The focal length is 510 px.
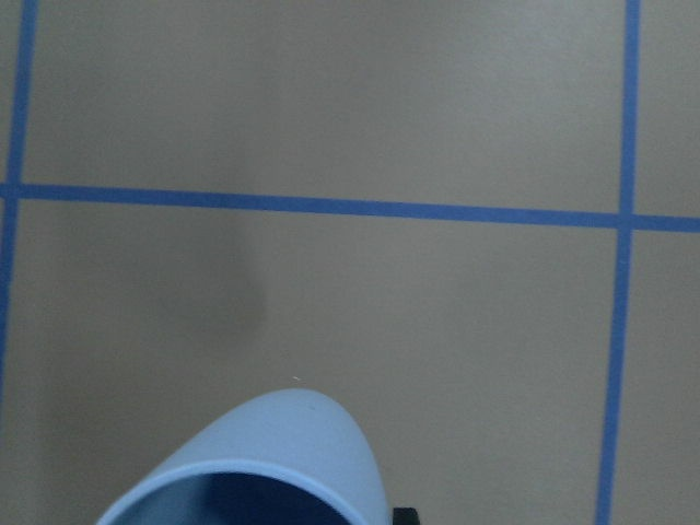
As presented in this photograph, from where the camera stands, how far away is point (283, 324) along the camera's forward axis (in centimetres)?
32.7

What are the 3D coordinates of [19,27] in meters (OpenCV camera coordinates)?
(-0.214, -0.154, 0.326)

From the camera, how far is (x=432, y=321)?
0.33 metres

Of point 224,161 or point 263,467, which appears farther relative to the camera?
point 224,161

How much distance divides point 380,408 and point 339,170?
0.16m

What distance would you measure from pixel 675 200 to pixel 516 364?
150 millimetres

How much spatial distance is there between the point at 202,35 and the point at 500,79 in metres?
0.20

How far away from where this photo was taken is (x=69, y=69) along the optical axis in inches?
12.84

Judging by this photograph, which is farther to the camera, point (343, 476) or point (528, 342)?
point (528, 342)

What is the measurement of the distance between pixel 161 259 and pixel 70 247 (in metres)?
0.06

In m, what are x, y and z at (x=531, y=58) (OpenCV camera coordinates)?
(0.118, -0.135, 0.332)

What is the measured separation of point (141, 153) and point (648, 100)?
33.1cm

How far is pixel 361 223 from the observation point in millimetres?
328

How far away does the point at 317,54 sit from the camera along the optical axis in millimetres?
329

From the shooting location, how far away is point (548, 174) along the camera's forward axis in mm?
331

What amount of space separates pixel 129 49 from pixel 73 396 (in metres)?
0.23

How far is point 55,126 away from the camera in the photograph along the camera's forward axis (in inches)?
12.82

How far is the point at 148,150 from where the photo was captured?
0.33m

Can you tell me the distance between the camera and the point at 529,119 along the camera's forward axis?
0.33 metres

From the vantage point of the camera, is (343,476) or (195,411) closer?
(343,476)

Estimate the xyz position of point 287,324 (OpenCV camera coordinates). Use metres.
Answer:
(-0.041, 0.038, 0.327)
